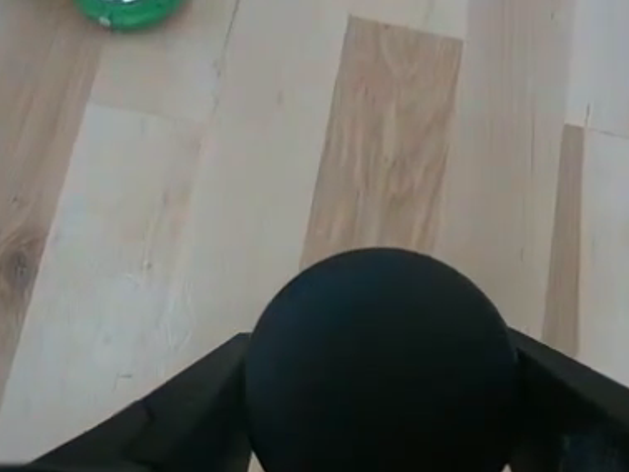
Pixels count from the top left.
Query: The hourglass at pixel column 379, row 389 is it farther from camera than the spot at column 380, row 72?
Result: no
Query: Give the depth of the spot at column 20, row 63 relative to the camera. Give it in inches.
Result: approximately 7.9 in
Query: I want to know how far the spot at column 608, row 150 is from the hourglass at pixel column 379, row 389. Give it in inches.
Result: approximately 6.8 in
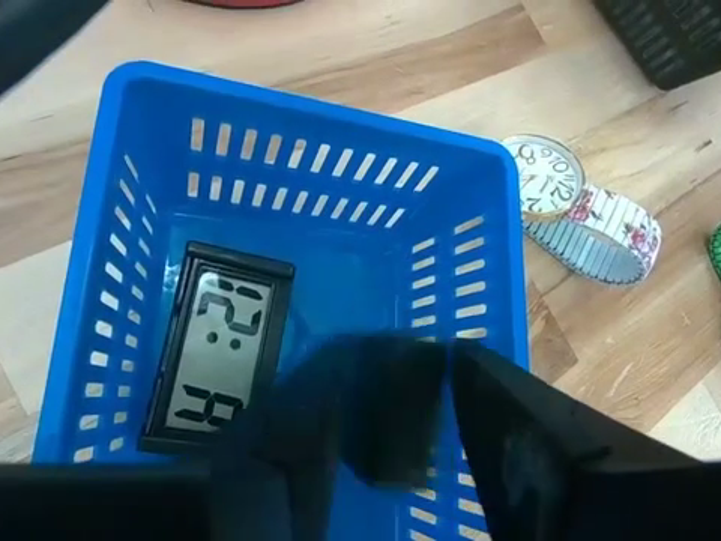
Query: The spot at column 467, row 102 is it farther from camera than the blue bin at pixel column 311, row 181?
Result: yes
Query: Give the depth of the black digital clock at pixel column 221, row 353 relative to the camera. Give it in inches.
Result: approximately 5.5 in
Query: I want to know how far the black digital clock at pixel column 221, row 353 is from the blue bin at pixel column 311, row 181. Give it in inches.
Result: approximately 2.3 in
